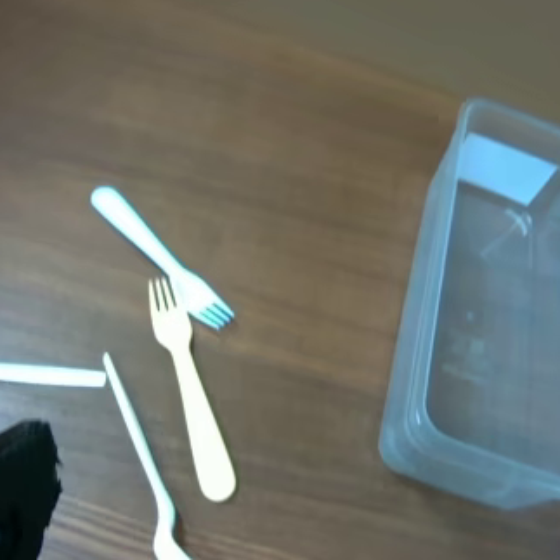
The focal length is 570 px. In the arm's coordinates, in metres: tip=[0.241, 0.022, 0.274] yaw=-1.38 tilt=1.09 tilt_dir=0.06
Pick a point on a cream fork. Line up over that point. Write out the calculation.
Cream fork: at (167, 314)
Going straight down, the gripper lands: below the picture
Error right in the picture: about -0.050 m
Error up in the picture: about 0.170 m
Picture right, in the arm's axes = (cos(yaw), sin(yaw)) = (cos(-1.38), sin(-1.38)) = (0.190, -0.982)
Picture up, in the arm's axes = (-sin(yaw), cos(yaw)) = (0.982, 0.190)
Move = error right * picture right + error up * picture up = -0.050 * (0.190, -0.982) + 0.170 * (0.982, 0.190) = (0.157, 0.081) m
New position = tip + move = (0.241, 0.022) + (0.157, 0.081) = (0.398, 0.103) m
Distance to move = sqrt(0.157^2 + 0.081^2) = 0.177 m
Lined up already (within 0.02 m)? 0.177 >= 0.02, so no
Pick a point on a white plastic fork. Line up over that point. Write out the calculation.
White plastic fork: at (207, 307)
Going straight down, the gripper lands: below the picture
Error right in the picture: about -0.022 m
Error up in the picture: about 0.179 m
Picture right, in the arm's axes = (cos(yaw), sin(yaw)) = (cos(-1.38), sin(-1.38)) = (0.190, -0.982)
Picture up, in the arm's axes = (-sin(yaw), cos(yaw)) = (0.982, 0.190)
Move = error right * picture right + error up * picture up = -0.022 * (0.190, -0.982) + 0.179 * (0.982, 0.190) = (0.172, 0.056) m
New position = tip + move = (0.241, 0.022) + (0.172, 0.056) = (0.413, 0.078) m
Distance to move = sqrt(0.172^2 + 0.056^2) = 0.181 m
Lined up already (within 0.02 m)? 0.181 >= 0.02, so no
